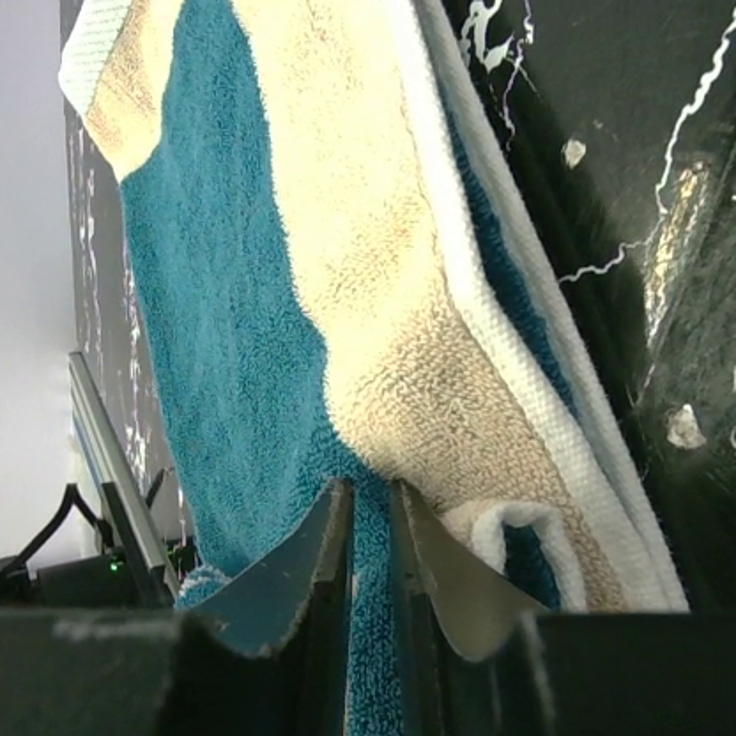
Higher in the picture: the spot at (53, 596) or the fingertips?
The fingertips.
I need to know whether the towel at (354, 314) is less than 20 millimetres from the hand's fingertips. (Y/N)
N.
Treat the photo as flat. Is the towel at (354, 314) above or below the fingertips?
Above.
